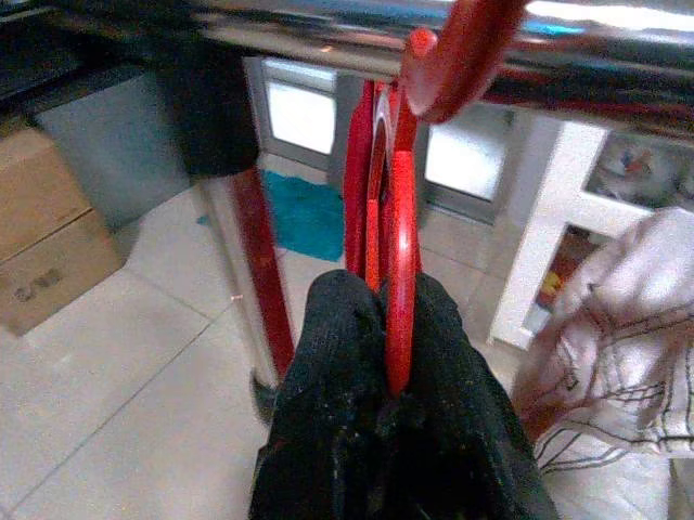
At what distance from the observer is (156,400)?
0.946 metres

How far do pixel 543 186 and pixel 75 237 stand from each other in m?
1.071

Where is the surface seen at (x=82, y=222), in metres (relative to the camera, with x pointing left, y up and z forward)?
(0.658, 0.072, 1.084)

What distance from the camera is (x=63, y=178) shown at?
100.3cm

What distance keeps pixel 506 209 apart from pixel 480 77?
121.5 centimetres

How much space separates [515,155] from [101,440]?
3.761ft

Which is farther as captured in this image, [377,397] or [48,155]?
[48,155]

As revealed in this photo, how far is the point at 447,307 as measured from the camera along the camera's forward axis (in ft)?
0.249

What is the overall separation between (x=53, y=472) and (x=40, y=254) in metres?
0.489

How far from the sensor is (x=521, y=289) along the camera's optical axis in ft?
2.860

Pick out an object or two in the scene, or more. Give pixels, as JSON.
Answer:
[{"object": "red hanger", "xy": [398, 218]}]

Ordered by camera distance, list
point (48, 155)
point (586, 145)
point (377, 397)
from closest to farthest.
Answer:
1. point (377, 397)
2. point (586, 145)
3. point (48, 155)

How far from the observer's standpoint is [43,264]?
104.6 centimetres

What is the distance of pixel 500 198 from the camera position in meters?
1.214

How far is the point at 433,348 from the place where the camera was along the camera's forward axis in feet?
0.213

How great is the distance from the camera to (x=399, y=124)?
0.074 metres

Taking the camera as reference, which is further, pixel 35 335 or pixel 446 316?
pixel 35 335

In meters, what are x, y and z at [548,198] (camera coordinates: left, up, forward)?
(-0.337, 0.088, 0.724)
